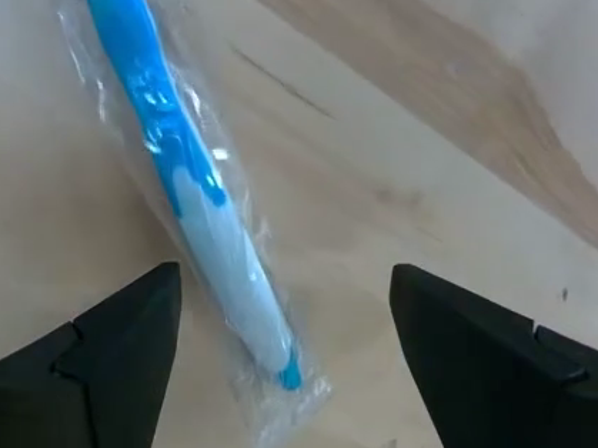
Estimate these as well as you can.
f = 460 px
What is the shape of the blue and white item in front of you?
Long and thin, like a stick
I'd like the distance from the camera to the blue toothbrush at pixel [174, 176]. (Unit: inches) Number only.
4.1
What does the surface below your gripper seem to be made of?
It seems to be made of light-coloured wood with a visible grain.
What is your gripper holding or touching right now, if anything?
My gripper does not appear to be holding anything, as its two fingers are open.
